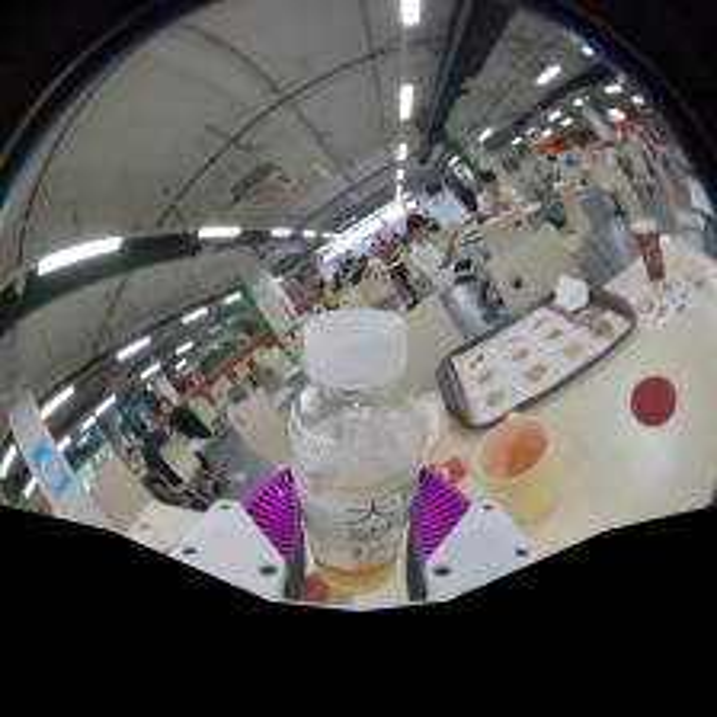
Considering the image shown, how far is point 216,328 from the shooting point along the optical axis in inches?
295.75

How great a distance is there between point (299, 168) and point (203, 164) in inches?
89.52

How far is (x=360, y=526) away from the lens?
0.097 meters

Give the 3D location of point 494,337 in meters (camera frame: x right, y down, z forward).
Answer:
(0.319, -0.047, 0.605)

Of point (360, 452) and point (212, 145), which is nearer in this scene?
point (360, 452)

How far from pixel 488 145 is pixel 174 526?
28.031ft

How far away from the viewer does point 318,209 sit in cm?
707.3

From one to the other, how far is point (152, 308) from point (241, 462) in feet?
15.491

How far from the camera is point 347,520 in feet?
0.314

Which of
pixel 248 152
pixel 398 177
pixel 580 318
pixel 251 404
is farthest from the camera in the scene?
pixel 398 177

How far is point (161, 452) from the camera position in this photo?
6.641 feet

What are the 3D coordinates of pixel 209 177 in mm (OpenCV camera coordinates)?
(-2331, -2808, 3196)

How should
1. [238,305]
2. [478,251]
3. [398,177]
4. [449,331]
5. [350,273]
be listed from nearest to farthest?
[449,331], [478,251], [350,273], [398,177], [238,305]

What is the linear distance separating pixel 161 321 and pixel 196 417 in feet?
13.445

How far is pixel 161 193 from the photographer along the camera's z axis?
8.769 ft

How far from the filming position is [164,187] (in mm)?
2610

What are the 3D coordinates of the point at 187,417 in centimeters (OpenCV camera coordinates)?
(-216.1, 75.7, 298.5)

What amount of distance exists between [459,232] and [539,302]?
82.05 inches

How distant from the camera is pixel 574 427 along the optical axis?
0.920ft

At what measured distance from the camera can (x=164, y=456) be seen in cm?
203.4

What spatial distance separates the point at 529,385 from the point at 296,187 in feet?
20.884

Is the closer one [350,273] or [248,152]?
[248,152]

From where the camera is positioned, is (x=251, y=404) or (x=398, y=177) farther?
(x=398, y=177)
